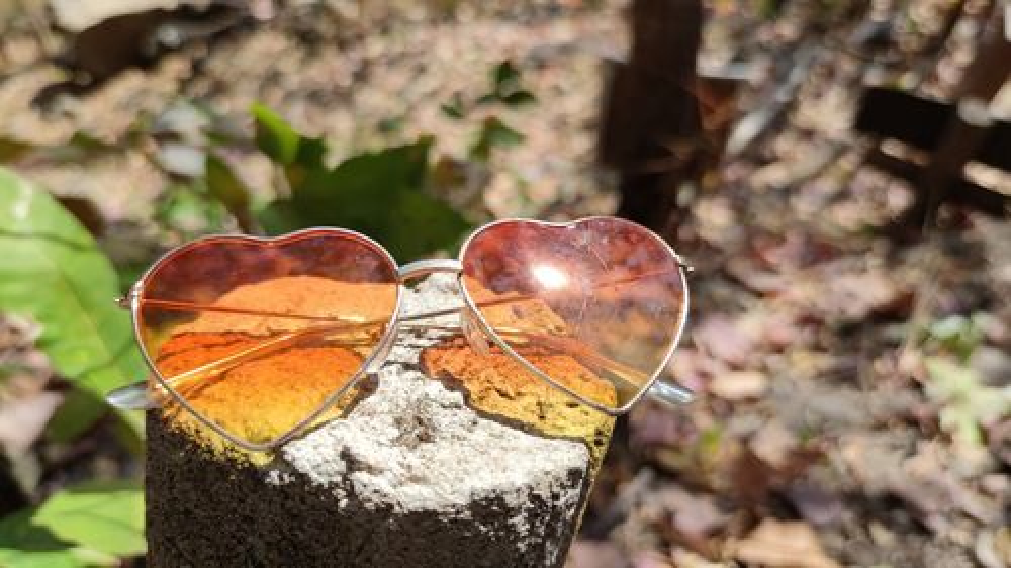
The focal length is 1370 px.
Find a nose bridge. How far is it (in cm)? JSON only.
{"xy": [429, 267], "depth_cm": 34.3}
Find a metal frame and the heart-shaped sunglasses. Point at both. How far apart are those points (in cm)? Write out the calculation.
Metal frame: pixel (391, 330), depth ≈ 32.9 cm
Heart-shaped sunglasses: pixel (350, 318), depth ≈ 33.7 cm
Offset across the image ≈ 1.1 cm
Depth offset = 33.7 − 32.9 = 0.8 cm
Distance = √(offset across the image² + depth offset²) = √(1.1² + 0.8²) = 1.4 cm
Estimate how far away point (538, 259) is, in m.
0.359
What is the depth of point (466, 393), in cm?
32.4
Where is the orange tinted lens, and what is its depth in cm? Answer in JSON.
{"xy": [265, 324], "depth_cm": 33.2}
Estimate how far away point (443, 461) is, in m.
0.303
